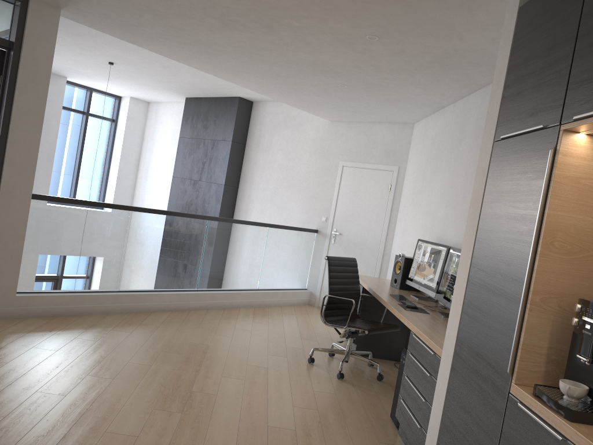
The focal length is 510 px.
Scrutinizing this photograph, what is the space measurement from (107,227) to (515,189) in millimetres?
4005

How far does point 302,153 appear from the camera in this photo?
25.8ft

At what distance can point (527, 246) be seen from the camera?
6.98ft

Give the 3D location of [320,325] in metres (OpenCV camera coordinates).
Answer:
(0.30, 1.26, 6.31)

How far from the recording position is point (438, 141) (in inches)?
217

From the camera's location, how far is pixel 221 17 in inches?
153

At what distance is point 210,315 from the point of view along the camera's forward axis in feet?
19.1

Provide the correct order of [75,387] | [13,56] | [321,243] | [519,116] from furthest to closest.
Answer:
[321,243] → [13,56] → [75,387] → [519,116]

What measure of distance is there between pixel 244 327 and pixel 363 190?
2.63m

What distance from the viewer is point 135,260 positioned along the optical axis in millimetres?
5398

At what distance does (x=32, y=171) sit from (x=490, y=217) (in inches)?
148

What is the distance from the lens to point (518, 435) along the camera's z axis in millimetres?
1953

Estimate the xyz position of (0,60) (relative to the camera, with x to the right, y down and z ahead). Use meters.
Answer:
(-2.48, -1.35, 4.29)

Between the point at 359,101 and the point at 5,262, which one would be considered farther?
the point at 359,101

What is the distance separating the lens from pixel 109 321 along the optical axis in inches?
193

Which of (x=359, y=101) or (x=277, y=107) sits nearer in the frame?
(x=359, y=101)

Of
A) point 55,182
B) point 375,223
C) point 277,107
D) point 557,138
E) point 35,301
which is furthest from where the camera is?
point 55,182

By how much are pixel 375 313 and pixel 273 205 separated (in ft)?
11.1

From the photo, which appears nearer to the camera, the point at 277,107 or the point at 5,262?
the point at 5,262

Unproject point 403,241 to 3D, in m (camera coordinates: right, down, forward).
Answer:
(1.29, 0.23, 6.17)

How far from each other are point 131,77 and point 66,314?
4943 millimetres

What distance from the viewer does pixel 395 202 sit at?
6.71 metres

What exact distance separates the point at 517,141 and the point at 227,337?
3516 millimetres
